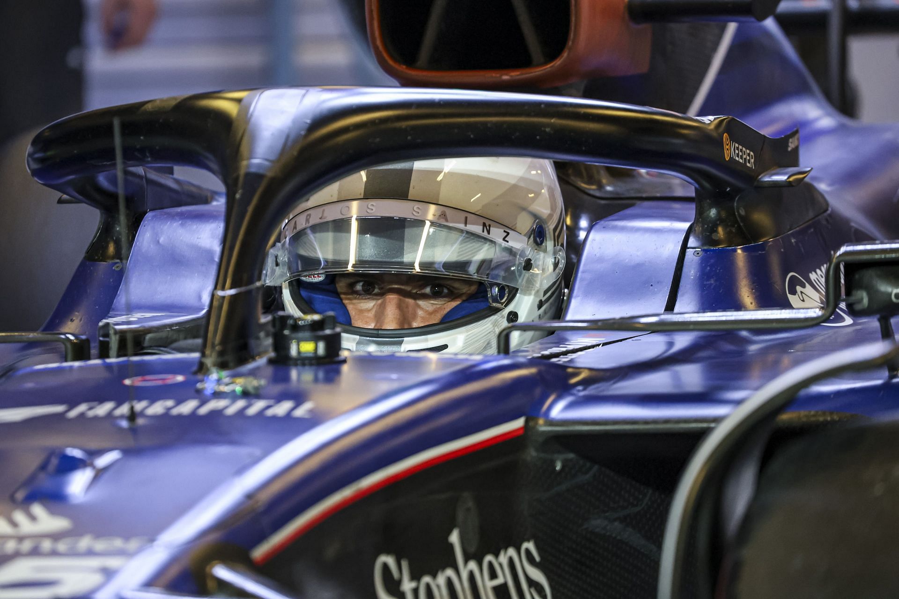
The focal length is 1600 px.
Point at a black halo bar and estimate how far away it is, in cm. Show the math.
Location: (368, 136)
Opposite edges: (39, 179), (788, 136)
Apparent size = sqrt((788 - 39)^2 + (179 - 136)^2) = 750 px
True size ≈ 65.5 cm
Distance from the camera = focal length * true size / apparent size = 1600 * 65.5 / 750 = 139.7 cm
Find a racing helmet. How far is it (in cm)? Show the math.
Location: (430, 247)
Opposite edges: (268, 260), (562, 238)
Apparent size = sqrt((562 - 268)^2 + (260 - 238)^2) = 295 px
True size ≈ 32.1 cm
Distance from the camera = focal length * true size / apparent size = 1600 * 32.1 / 295 = 174.1 cm
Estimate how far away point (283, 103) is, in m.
1.380
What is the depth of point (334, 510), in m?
1.100
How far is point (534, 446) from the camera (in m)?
1.258
